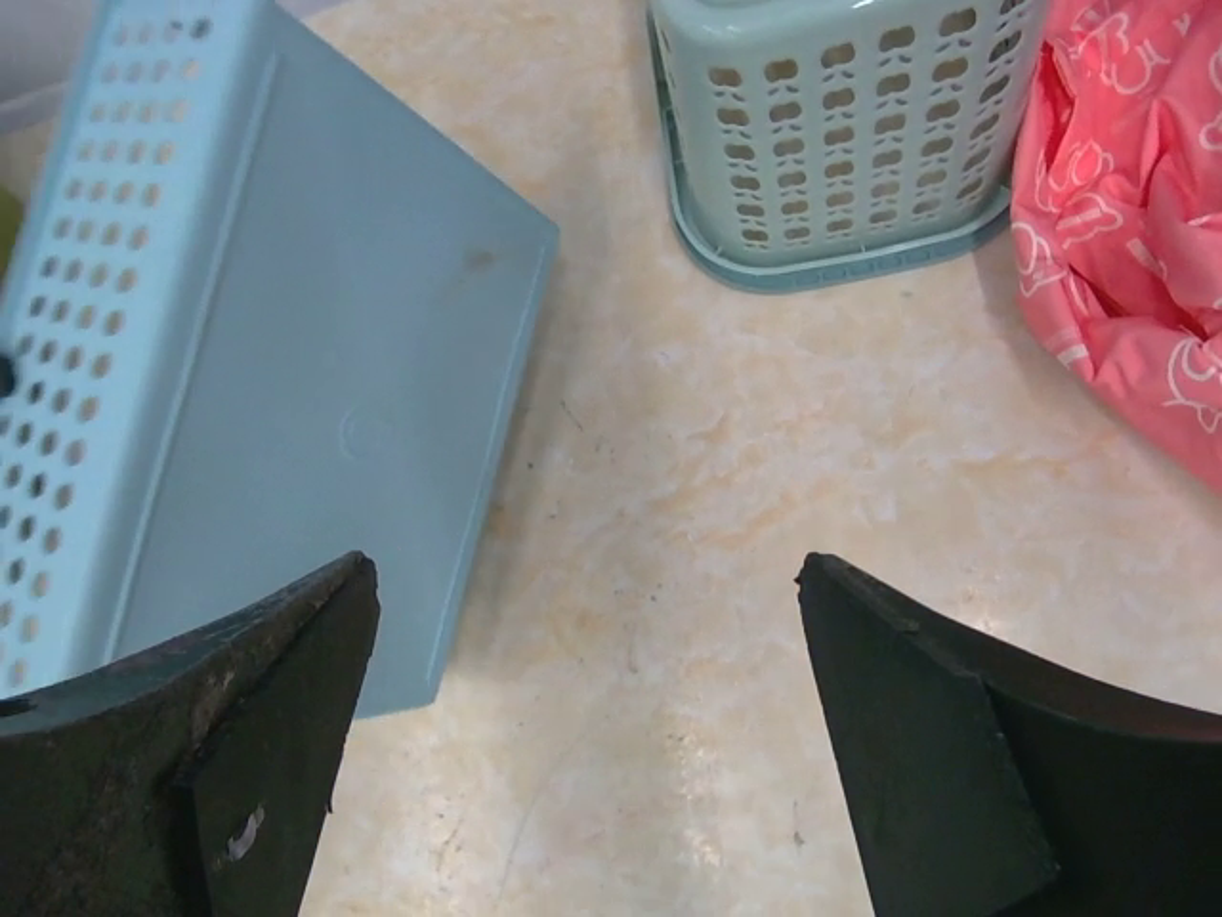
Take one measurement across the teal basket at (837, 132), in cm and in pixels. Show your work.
Actual size ≈ 18.8 cm
Edge pixels: (667, 146), (1012, 146)
Apparent size = 1012 - 667 = 345 px
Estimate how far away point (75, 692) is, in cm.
7.8
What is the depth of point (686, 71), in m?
0.310
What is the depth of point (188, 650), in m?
0.092
